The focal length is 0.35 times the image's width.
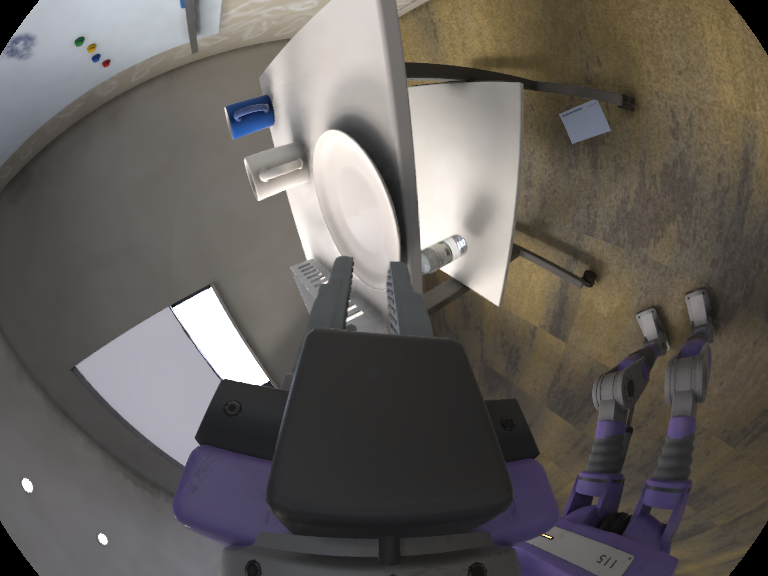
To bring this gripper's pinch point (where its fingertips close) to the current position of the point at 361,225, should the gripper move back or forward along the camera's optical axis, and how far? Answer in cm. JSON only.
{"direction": "forward", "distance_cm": 15.4}

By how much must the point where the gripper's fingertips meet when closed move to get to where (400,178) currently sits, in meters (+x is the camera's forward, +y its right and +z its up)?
(0.057, 0.023, 0.086)

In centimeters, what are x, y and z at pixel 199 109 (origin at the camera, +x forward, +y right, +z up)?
(79.9, -80.0, 77.4)

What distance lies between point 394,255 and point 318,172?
17.1 centimetres

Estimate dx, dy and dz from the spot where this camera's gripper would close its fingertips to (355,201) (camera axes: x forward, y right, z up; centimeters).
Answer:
(13.8, -2.5, 9.1)

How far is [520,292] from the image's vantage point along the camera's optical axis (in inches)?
44.03

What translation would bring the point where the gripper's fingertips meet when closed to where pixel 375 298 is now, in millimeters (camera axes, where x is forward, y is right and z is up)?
(244, -5, -27)

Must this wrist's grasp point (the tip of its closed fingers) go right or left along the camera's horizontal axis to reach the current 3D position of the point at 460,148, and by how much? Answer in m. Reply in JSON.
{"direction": "right", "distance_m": 0.189}

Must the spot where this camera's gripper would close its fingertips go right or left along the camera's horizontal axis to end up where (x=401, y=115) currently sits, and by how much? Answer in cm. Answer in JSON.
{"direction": "right", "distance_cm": 2.3}

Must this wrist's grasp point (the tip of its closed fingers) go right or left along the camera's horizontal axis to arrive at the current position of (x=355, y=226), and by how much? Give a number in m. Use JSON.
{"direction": "left", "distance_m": 0.028}

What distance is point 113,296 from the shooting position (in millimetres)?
840

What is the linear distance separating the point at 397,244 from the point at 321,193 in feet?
0.597

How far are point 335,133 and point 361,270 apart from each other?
7.16 inches

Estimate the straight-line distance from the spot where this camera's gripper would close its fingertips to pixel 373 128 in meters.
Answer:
0.145

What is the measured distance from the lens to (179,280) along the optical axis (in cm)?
103.6

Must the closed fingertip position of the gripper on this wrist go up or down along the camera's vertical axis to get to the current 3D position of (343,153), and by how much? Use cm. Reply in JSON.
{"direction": "up", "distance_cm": 13.7}

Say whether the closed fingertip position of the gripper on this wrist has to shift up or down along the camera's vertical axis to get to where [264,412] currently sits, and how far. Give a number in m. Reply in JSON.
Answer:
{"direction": "down", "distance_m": 0.039}

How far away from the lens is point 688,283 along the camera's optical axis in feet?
1.428

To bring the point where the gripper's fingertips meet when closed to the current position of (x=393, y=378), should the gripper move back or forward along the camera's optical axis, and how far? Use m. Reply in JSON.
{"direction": "back", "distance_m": 0.127}

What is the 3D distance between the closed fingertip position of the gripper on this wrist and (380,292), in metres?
0.216
